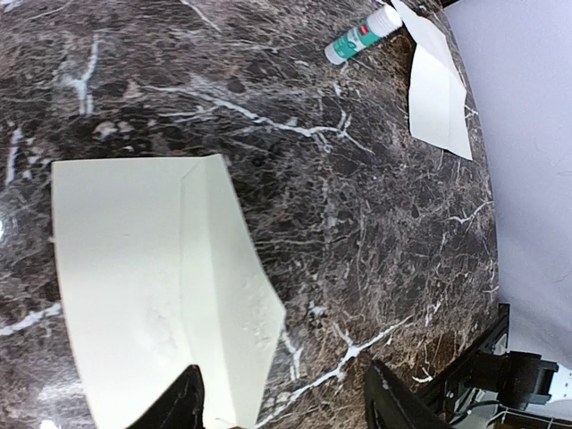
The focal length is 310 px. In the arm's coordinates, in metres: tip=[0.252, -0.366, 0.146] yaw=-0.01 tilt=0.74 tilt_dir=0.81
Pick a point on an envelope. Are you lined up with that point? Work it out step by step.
Envelope: at (165, 288)
Going straight down, the gripper lands at: (186, 309)
Error right in the picture ≈ -0.015 m
Error up in the picture ≈ 0.016 m
Picture right, in the arm's axes = (cos(yaw), sin(yaw)) = (cos(-0.01), sin(-0.01)) = (1.000, -0.010)
Picture up, in the arm's axes = (-sin(yaw), cos(yaw)) = (0.010, 1.000)
Move = error right × picture right + error up × picture up = -0.015 × (1.000, -0.010) + 0.016 × (0.010, 1.000) = (-0.015, 0.016) m
Target = tip + move = (0.252, -0.366) + (-0.015, 0.016) = (0.237, -0.350) m
Length of the move = √((-0.015)² + 0.016²) = 0.022 m
Lined up (within 0.02 m)? 0.022 ≥ 0.02, so no
